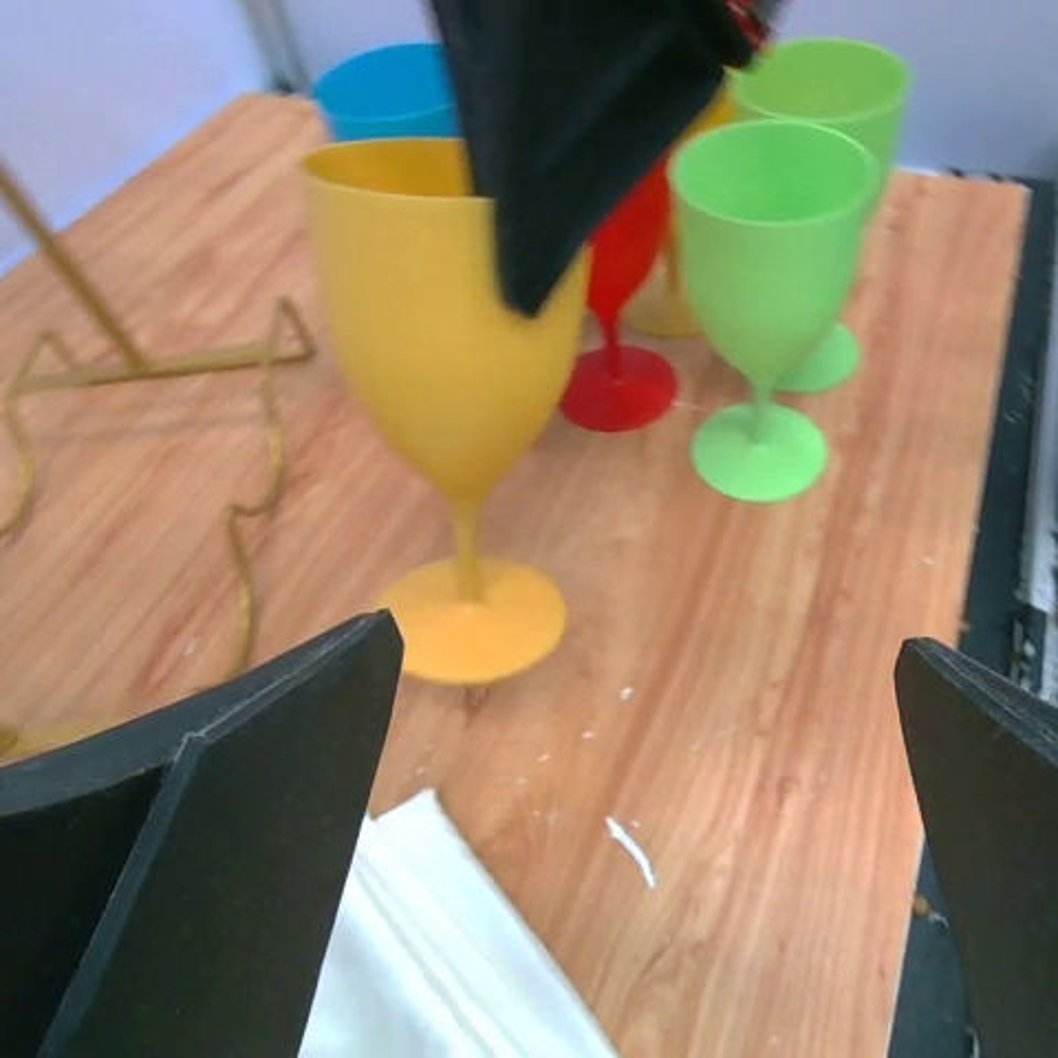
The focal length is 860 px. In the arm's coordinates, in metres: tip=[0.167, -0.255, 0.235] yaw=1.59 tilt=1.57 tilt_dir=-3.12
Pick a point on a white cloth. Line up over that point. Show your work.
White cloth: at (437, 970)
Going straight down, the gripper lands at: (696, 970)
Error right in the image ~ -0.092 m
Error up in the image ~ -0.005 m
Image right, in the arm's axes = (cos(yaw), sin(yaw)) = (cos(1.59), sin(1.59)) = (-0.019, 1.000)
Image up, in the arm's axes = (-sin(yaw), cos(yaw)) = (-1.000, -0.019)
Move = error right * image right + error up * image up = -0.092 * (-0.019, 1.000) + (-0.005) * (-1.000, -0.019) = (0.007, -0.092) m
New position = tip + move = (0.167, -0.255) + (0.007, -0.092) = (0.174, -0.347) m
Length of the move = sqrt(0.007**2 + (-0.092)**2) = 0.092 m
Lined up to begin with (within 0.02 m)? 0.092 >= 0.02, so no
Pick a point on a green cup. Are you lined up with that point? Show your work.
Green cup: at (774, 197)
Going straight down, the gripper lands at: (696, 970)
Error right in the image ~ 0.046 m
Error up in the image ~ 0.287 m
Image right, in the arm's axes = (cos(yaw), sin(yaw)) = (cos(1.59), sin(1.59)) = (-0.019, 1.000)
Image up, in the arm's axes = (-sin(yaw), cos(yaw)) = (-1.000, -0.019)
Move = error right * image right + error up * image up = 0.046 * (-0.019, 1.000) + 0.287 * (-1.000, -0.019) = (-0.288, 0.041) m
New position = tip + move = (0.167, -0.255) + (-0.288, 0.041) = (-0.121, -0.214) m
Length of the move = sqrt((-0.288)**2 + 0.041**2) = 0.291 m
Lined up (within 0.02 m)? 0.291 >= 0.02, so no
